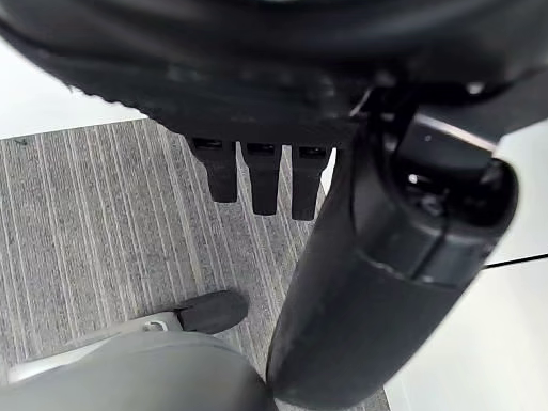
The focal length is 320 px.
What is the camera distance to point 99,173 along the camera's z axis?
636 millimetres

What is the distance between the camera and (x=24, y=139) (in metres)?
0.65

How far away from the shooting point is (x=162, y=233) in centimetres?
61.1

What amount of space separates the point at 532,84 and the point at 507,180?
0.02 metres

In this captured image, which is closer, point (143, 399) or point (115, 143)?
point (143, 399)

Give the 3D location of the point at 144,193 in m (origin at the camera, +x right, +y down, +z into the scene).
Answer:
(-0.234, -0.020, 0.629)

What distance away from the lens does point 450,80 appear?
4.8cm

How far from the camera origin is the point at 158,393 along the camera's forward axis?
10.1cm

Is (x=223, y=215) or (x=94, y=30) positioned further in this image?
(x=223, y=215)

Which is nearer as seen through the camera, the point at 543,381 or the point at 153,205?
the point at 543,381

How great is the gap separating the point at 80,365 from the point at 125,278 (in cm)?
54.6

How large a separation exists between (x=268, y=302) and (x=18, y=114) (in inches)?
20.40

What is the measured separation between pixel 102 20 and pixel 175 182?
60.9cm

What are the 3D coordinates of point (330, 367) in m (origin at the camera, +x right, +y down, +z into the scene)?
(0.012, 0.035, 0.067)

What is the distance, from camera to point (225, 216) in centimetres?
61.9

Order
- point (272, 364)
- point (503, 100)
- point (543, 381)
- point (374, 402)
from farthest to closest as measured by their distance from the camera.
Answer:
point (374, 402) → point (543, 381) → point (272, 364) → point (503, 100)

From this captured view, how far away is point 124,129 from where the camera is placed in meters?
0.66

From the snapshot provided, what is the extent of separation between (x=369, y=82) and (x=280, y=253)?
56.2 centimetres

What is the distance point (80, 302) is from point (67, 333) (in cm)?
5.4

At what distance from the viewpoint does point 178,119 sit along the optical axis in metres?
0.07

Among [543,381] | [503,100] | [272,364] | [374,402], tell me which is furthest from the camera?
[374,402]

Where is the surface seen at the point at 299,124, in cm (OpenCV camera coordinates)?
(0.5, -1.6, 6.7)

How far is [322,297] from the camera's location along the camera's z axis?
0.06 m
